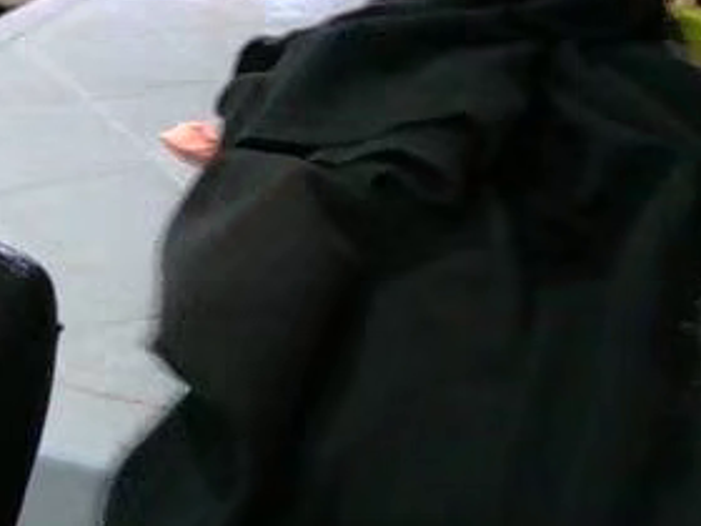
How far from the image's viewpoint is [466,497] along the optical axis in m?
0.255

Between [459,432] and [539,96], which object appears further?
[539,96]

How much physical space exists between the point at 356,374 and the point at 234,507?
60mm

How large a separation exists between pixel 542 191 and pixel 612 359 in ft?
0.252

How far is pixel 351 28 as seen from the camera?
41.7cm

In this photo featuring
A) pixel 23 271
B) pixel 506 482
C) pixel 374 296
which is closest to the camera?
pixel 23 271

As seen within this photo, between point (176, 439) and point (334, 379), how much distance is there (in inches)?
1.87

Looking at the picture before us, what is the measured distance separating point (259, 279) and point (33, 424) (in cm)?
19.9

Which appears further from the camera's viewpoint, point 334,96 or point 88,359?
point 334,96

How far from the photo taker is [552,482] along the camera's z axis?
260 millimetres

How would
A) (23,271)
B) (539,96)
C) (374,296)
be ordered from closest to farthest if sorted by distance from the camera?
(23,271) → (374,296) → (539,96)

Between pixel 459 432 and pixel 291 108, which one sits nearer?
pixel 459 432

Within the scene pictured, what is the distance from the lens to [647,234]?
0.336 m

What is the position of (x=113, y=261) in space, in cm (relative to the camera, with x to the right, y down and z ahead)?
(-9.1, 0.0, 38.7)

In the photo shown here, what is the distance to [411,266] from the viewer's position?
12.54 inches

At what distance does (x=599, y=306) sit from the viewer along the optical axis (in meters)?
0.313

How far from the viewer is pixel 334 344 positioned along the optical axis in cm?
28.6

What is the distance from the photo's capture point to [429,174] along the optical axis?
0.339 metres

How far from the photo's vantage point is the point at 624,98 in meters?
0.389

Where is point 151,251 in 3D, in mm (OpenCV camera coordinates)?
(-79, -4, 398)

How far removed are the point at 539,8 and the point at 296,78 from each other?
10.4 centimetres

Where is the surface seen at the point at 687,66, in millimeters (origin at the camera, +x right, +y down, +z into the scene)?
(135, -79, 412)

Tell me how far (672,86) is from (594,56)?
0.033 m
